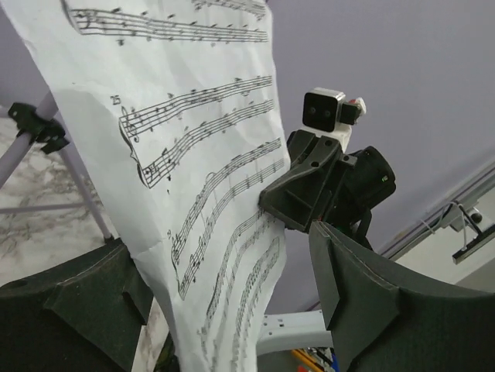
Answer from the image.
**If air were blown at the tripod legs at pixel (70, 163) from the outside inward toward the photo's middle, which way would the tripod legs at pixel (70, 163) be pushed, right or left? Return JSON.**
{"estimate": "right"}

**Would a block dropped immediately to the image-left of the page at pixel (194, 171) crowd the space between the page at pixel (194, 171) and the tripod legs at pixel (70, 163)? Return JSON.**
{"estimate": "yes"}

